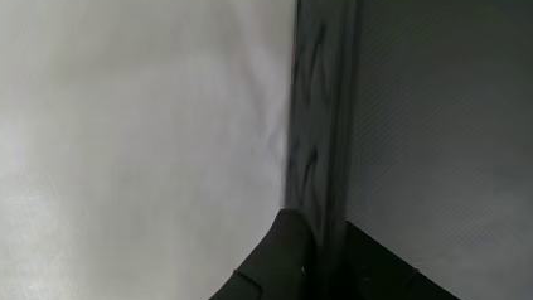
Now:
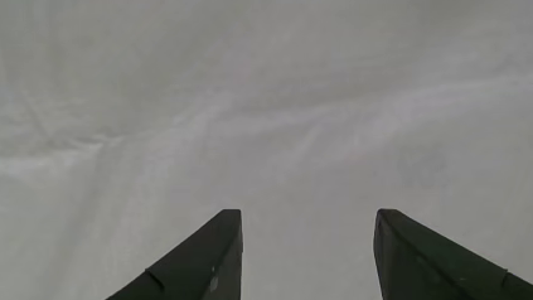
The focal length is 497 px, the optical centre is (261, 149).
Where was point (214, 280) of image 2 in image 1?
on the gripper
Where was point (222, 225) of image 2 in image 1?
on the gripper
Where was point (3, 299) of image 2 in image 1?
out of view
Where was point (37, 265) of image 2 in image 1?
out of view
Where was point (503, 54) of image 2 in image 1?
out of view
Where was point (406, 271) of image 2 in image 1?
on the gripper
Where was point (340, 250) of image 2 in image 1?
out of view
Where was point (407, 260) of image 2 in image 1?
on the gripper
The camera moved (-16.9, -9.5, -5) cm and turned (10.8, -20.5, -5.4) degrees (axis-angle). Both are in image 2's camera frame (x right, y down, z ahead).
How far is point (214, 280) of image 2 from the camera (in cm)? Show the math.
Same point in image 1: it moves with the camera, so can't triangulate
Depth ≈ 7.2 cm
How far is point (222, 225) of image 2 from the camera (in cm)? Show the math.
Same point in image 1: it moves with the camera, so can't triangulate
Depth ≈ 9.5 cm
